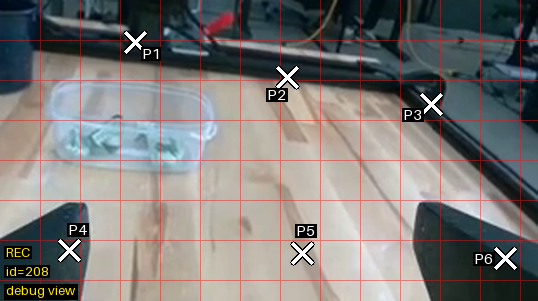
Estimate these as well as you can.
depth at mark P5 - 40.3 centimeters
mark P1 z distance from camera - 72.3 centimeters
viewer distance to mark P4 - 9.1 centimeters
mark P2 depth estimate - 77.2 centimeters
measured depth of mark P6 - 8.4 centimeters
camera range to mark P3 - 74.8 centimeters
